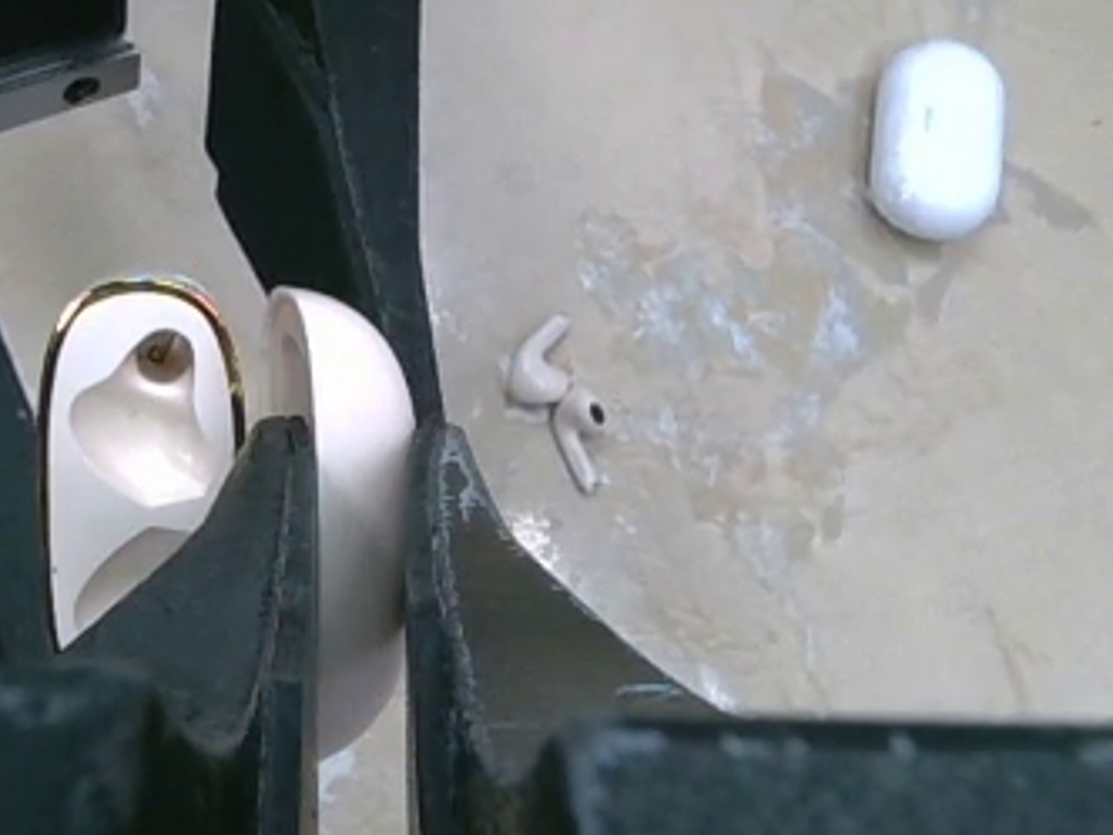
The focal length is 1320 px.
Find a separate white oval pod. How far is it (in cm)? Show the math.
Location: (936, 176)
Edge pixels: (936, 41), (936, 239)
Apparent size = 239 - 41 = 198 px
Physical size ≈ 6.5 cm
Depth = focal length · physical size / apparent size = 1320 · 6.5 / 198 = 43.3 cm
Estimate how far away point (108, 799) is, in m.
0.04
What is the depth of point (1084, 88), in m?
0.45
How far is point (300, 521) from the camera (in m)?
0.11
